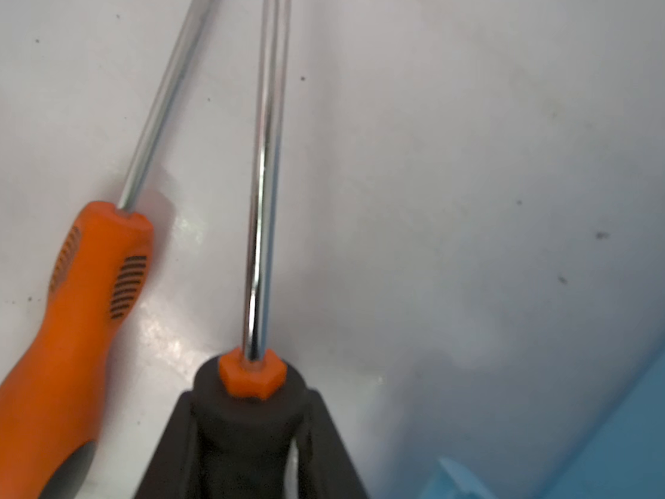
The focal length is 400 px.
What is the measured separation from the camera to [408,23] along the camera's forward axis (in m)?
0.099

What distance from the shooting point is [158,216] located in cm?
10.5

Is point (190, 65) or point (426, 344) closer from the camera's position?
point (190, 65)

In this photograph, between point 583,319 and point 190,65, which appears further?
point 583,319

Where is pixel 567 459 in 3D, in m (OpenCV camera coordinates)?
(0.061, 0.052, 0.135)

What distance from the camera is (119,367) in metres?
0.116

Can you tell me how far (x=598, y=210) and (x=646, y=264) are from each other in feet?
0.059

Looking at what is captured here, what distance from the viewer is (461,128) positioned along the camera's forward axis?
0.108 metres

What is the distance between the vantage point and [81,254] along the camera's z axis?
8.6cm

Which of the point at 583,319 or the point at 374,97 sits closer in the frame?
the point at 374,97

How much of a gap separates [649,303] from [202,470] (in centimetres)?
11.6

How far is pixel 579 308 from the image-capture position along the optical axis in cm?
12.4

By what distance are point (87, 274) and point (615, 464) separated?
5.30 inches

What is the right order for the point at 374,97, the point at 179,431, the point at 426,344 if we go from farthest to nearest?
the point at 426,344 → the point at 374,97 → the point at 179,431

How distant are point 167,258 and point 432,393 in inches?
3.24

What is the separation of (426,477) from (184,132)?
115mm

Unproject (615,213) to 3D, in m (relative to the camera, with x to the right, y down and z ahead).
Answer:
(0.068, -0.010, 0.118)

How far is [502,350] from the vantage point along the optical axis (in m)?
0.125

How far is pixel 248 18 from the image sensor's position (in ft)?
0.307

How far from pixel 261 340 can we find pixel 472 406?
70 mm

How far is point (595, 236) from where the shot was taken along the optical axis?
119 millimetres

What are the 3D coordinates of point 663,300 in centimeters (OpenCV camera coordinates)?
(8.1, 1.0, 12.5)

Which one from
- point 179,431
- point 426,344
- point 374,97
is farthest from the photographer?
point 426,344
